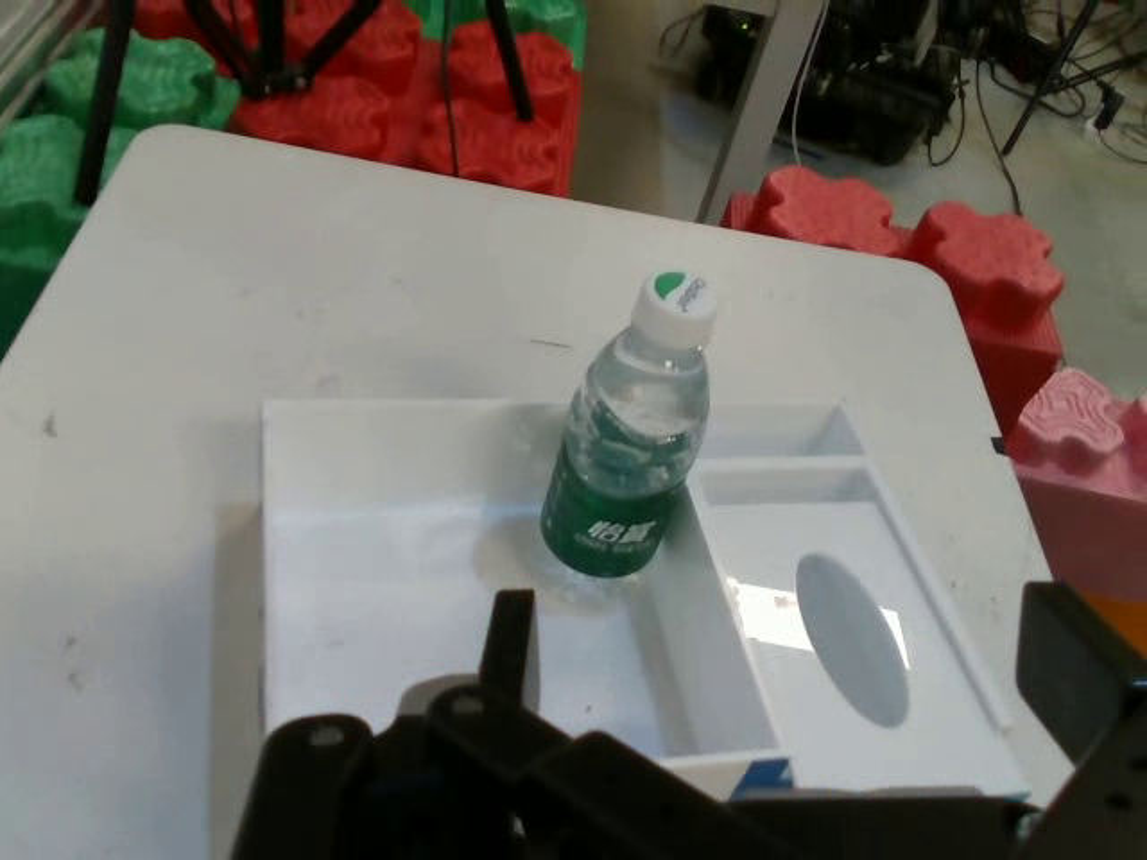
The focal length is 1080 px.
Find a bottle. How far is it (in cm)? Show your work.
Position in the image: (628, 459)
Edge pixels: (573, 395), (699, 451)
Span in pixels = √((699 - 573)² + (451 - 395)²) = 138 px
Actual span ≈ 6.0 cm
Distance from the camera = focal length · actual span / span in pixels = 1080 · 6.0 / 138 = 47.0 cm
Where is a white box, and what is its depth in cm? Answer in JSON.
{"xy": [359, 556], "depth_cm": 54.1}
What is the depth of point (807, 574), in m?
0.501
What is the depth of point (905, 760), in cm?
43.3
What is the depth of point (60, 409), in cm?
57.4
